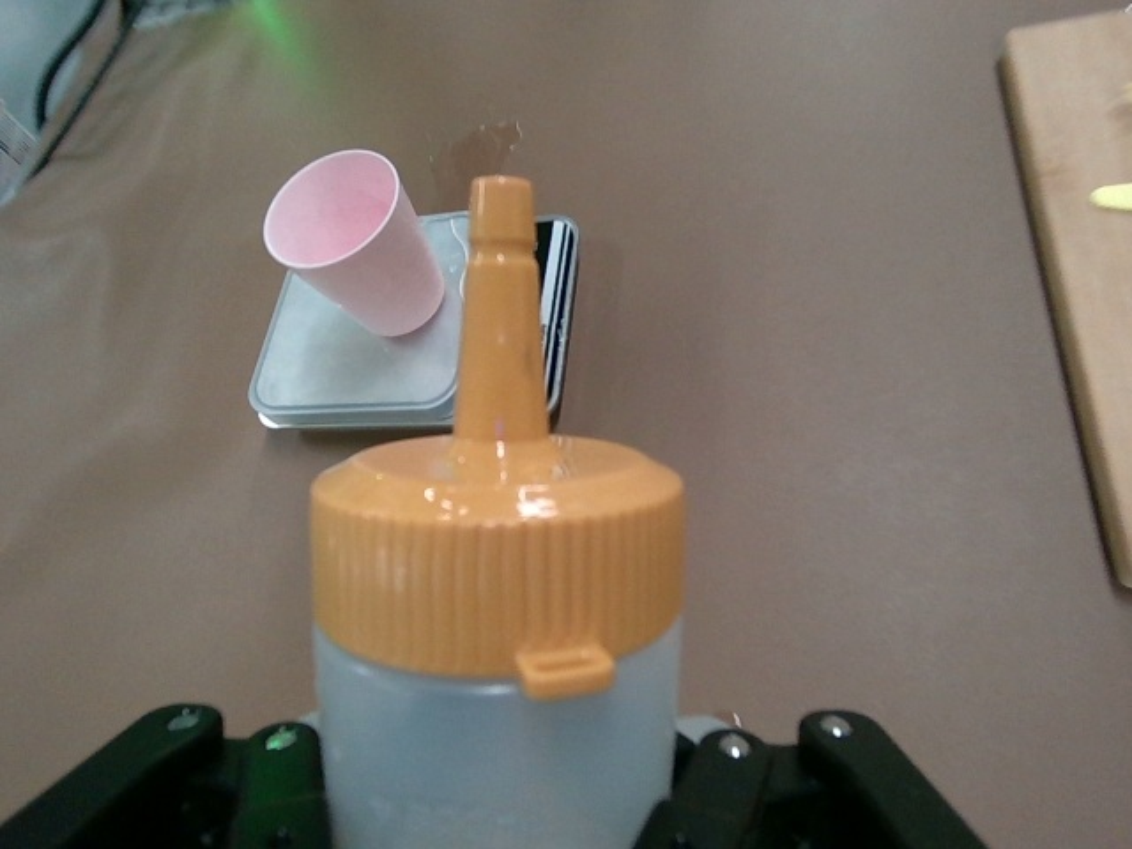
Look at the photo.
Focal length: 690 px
### A rangefinder aimed at the cup accidentally measured the bottle near <501, 558> instead. Is the resulting reading for the cup too low or too high?
Too low.

### Moving straight from the camera at a steady speed, which of the bottle near <501, 558> or the cup would be reached sooner?
The bottle.

### For the cup to be kept by the crop, which half of the frame should be trimmed off, left or right?
Right.

